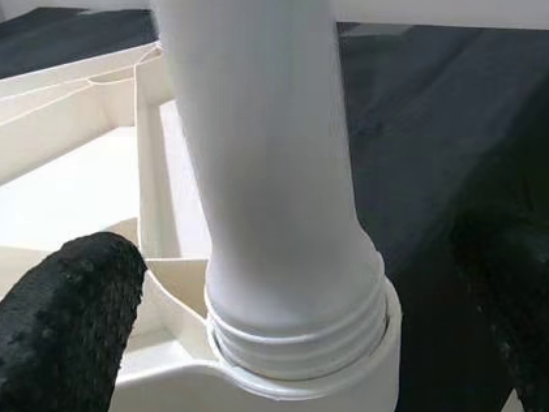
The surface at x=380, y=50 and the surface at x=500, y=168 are 22.6 cm apart.
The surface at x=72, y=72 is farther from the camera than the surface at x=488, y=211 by 31.0 cm.
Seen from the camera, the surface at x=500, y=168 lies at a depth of 30.5 cm.
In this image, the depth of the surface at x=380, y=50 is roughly 49.1 cm.
